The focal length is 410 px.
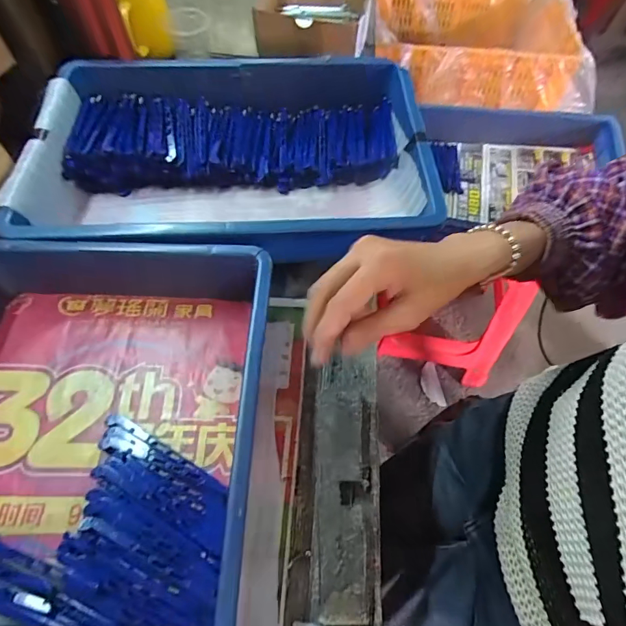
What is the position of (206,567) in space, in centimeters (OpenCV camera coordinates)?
(-8.0, 19.3, 30.1)

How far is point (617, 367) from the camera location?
0.867 feet

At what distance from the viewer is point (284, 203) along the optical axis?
0.51 metres

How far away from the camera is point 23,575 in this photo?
300 mm

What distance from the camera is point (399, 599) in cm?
36.4

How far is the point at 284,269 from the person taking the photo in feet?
1.47

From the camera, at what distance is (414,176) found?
1.477 feet

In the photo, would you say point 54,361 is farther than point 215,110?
No

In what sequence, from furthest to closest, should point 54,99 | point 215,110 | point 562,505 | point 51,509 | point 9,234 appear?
point 215,110, point 54,99, point 9,234, point 51,509, point 562,505

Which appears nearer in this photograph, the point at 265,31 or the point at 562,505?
the point at 562,505

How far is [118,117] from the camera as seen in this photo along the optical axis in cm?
50.5

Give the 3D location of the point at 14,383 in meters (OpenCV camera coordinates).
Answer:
(-0.276, 0.066, 0.382)

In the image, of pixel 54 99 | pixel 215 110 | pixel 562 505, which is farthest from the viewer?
pixel 215 110

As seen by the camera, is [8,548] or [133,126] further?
[133,126]

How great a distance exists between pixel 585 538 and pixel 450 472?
0.19 m

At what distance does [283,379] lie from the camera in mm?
397

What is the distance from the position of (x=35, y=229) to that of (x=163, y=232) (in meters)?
0.12

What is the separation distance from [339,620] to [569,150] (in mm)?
844

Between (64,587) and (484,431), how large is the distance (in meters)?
0.42

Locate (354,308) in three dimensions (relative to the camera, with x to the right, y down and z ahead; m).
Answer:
(0.027, -0.003, 0.266)

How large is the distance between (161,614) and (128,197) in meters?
0.43

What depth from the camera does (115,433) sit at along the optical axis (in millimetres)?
358

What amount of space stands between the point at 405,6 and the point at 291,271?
1007 millimetres
